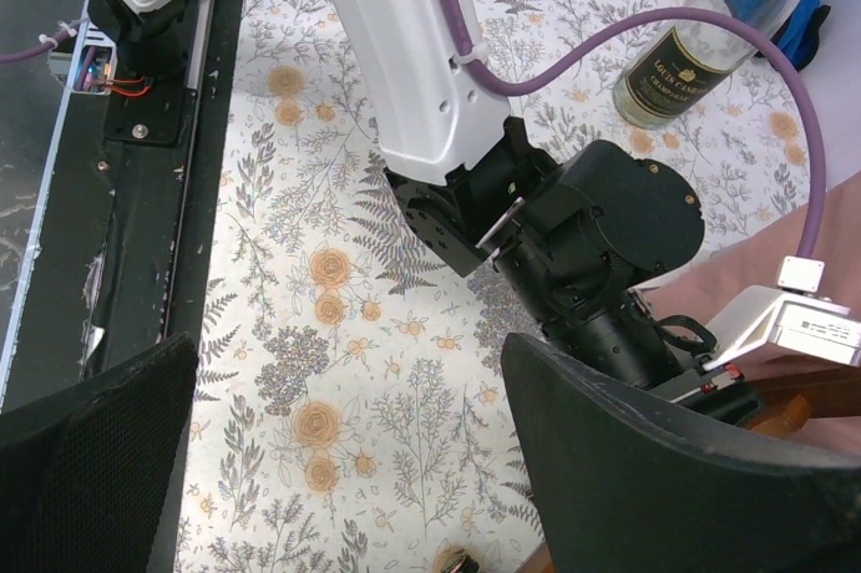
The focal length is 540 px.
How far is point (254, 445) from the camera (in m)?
0.466
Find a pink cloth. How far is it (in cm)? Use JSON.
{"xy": [743, 267], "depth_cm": 39.5}
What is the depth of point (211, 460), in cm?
45.8
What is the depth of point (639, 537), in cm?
8.1
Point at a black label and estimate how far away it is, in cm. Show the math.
Pixel: (669, 80)
Opposite edges: (644, 108), (693, 57)
Apparent span = √((693 − 644)² + (108 − 57)²) = 71 px
True span ≈ 7.1 cm
Depth = focal length × true span ÷ apparent span = 540 × 7.1 ÷ 71 = 54.0 cm
